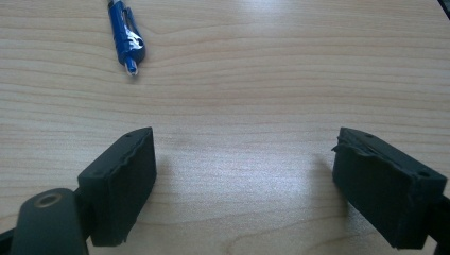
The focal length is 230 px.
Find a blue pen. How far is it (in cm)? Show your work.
Position in the image: (130, 46)
Endpoints: (115, 39), (139, 34)
Apparent span = sqrt((139 - 115)^2 + (39 - 34)^2) = 25 px
Actual span ≈ 1.4 cm
Distance from the camera = focal length * actual span / apparent span = 230 * 1.4 / 25 = 12.9 cm
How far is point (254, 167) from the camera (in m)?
0.106
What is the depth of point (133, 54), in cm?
13.1
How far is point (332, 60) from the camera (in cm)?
13.8
